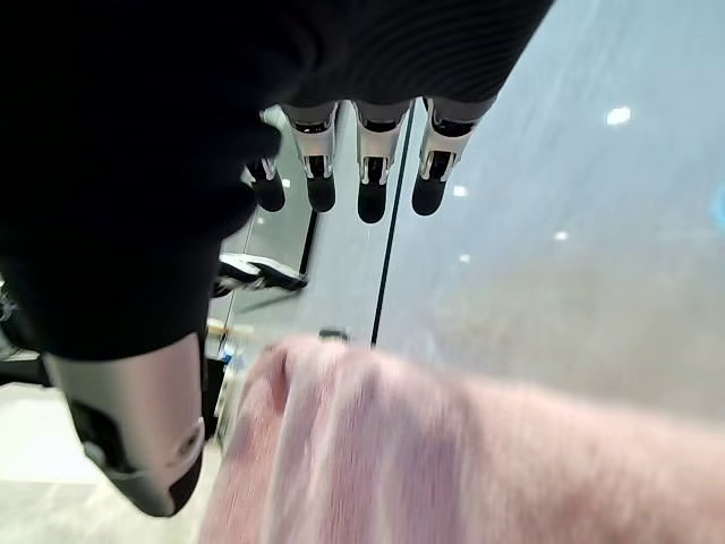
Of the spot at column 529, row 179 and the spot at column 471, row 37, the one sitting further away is the spot at column 529, row 179.
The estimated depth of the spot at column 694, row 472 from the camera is 10 centimetres.
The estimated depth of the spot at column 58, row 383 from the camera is 7 centimetres.
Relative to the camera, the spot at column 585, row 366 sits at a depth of 20 centimetres.
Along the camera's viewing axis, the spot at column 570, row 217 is 24 centimetres out.
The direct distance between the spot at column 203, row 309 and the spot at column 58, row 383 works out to 3 centimetres.
